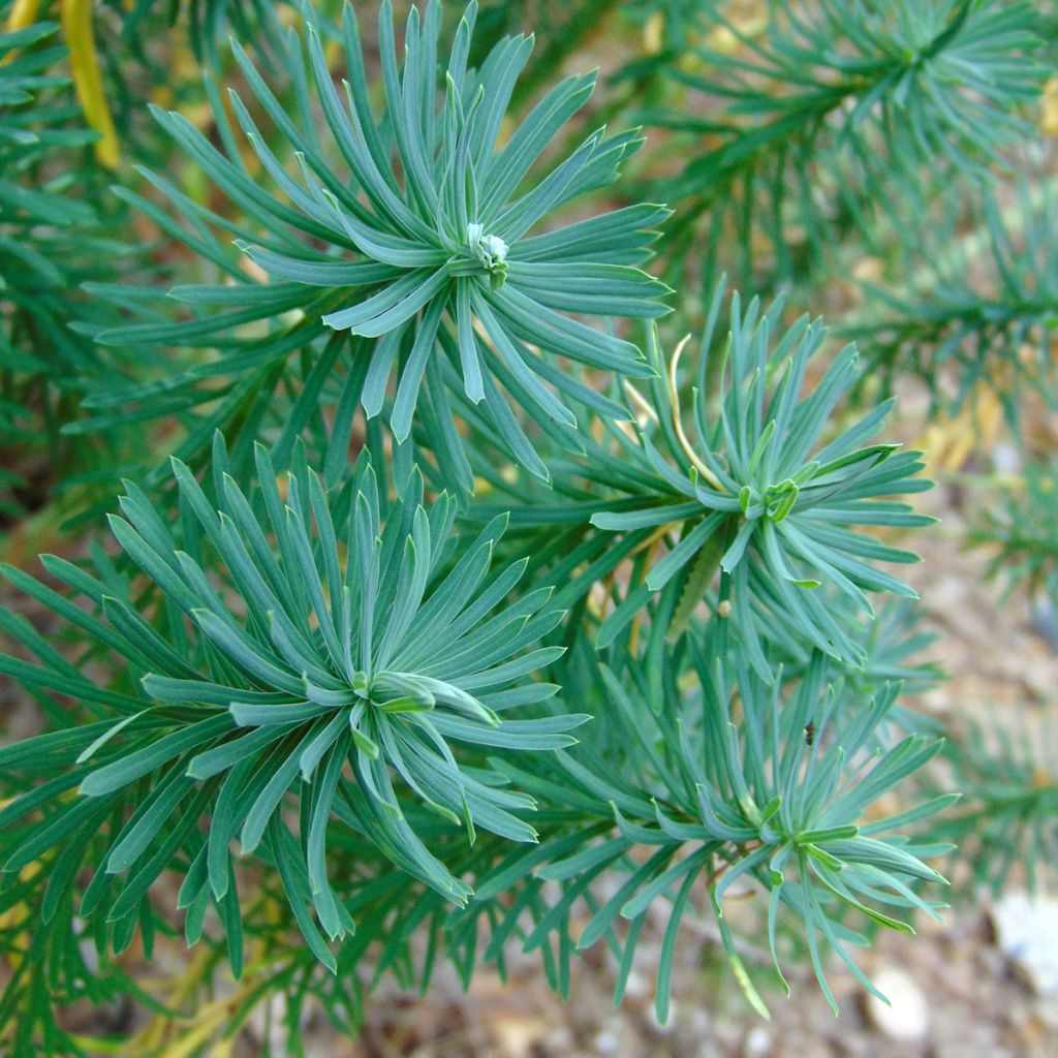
range to the whorl of leaves near 761,486:
189 mm
the white stone near 898,1006 depth value:
367 mm
measured depth of the surface at 1006,684:
433 mm
the surface at 296,846 depth:
181 mm
estimated depth of the surface at 347,124:
177 mm
camera range to the surface at 783,440:
192 mm
the white stone near 898,1006 → the whorl of leaves near 761,486 length:
219 mm
Euclidean distance the surface at 1006,684 to the surface at 783,440:
266 mm
